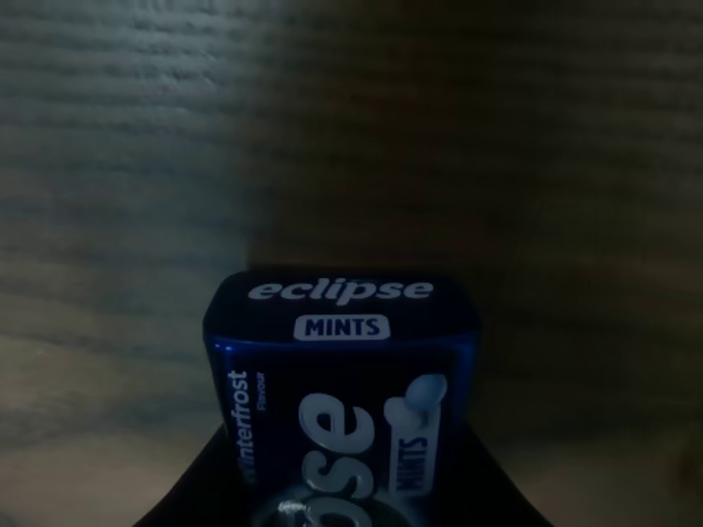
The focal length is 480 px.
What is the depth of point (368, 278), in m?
0.083
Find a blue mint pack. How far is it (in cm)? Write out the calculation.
Pixel: (341, 349)
Edges: (220, 398), (465, 398)
Size in the image = 465 - 220 = 245 px
Physical size ≈ 3.6 cm
Distance = focal length × physical size / size in the image = 480 × 3.6 / 245 = 7.1 cm
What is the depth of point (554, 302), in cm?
8.7
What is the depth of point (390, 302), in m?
0.076
